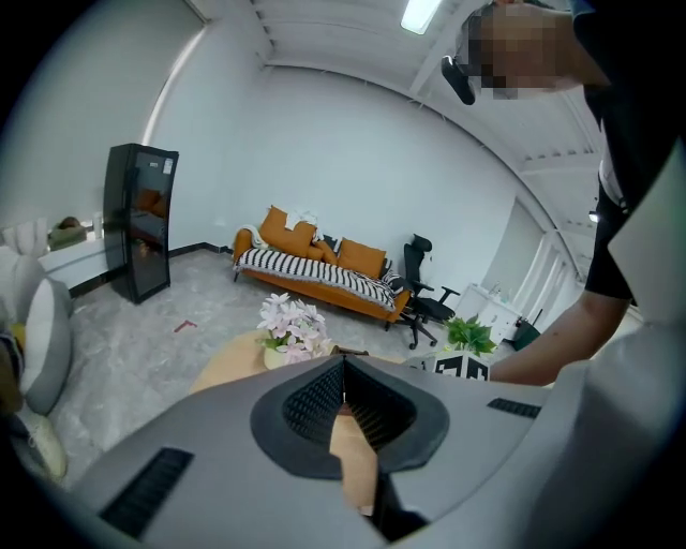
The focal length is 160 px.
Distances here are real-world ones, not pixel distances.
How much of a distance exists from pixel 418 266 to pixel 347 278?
0.905 metres

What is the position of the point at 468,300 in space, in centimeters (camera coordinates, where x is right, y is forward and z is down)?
(191.3, 204.3, 36.8)

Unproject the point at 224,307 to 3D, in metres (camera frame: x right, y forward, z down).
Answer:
(-0.938, 1.138, 0.251)

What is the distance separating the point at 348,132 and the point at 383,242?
1385mm

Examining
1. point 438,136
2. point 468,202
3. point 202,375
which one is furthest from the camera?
point 468,202

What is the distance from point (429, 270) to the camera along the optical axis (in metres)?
1.865

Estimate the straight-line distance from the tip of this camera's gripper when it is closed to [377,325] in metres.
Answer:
1.712

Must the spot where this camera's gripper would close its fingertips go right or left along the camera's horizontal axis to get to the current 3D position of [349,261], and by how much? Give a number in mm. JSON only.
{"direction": "right", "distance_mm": 93}

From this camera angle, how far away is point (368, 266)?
180.2 cm

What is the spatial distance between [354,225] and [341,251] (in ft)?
1.149

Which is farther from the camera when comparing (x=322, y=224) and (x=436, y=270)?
(x=436, y=270)

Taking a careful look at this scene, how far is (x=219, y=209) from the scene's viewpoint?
1.773 metres

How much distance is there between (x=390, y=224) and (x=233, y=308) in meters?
1.850

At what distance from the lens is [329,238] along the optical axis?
6.227 feet

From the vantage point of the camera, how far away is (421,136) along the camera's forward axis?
4.882 feet

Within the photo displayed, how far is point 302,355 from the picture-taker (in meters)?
0.370

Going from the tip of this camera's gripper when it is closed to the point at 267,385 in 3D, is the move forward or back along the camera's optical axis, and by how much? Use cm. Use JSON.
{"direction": "back", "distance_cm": 4.3}

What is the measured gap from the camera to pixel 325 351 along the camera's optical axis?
0.418m

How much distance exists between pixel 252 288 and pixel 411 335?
179.8 centimetres

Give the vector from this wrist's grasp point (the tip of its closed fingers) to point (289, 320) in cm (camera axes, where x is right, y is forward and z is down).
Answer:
(-13.5, 27.8, 5.6)

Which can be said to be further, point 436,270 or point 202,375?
point 436,270

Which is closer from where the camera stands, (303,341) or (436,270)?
(303,341)

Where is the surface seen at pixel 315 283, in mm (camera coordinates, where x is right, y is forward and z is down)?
(-221, 1412, 66)

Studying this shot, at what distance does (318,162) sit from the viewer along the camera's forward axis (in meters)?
1.627

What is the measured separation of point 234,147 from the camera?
1506 millimetres

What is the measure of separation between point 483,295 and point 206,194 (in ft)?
12.652

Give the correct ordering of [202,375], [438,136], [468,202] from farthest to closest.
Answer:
[468,202] > [438,136] > [202,375]
